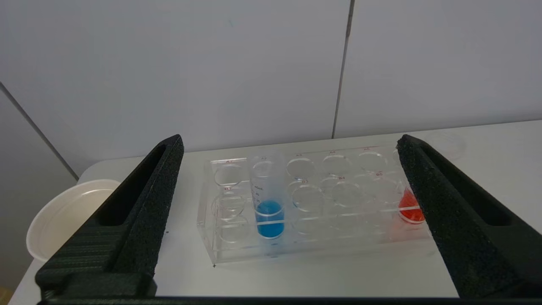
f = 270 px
(1) Does the camera see the surface at (378,251) at a greater distance than the blue tube seen at (268,198)? (Y/N)
Solution: Y
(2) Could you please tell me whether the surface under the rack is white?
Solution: Yes, the surface under the rack is white.
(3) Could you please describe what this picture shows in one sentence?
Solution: A gripper with two black fingers is facing a clear tube rack on a white surface, with a tube of blue liquid and something red in the rack and a pale round container off to the left.
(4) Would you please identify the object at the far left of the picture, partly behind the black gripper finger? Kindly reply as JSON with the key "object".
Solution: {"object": "pale round bowl-like container"}
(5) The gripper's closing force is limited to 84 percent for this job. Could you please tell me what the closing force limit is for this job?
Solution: 84 percent
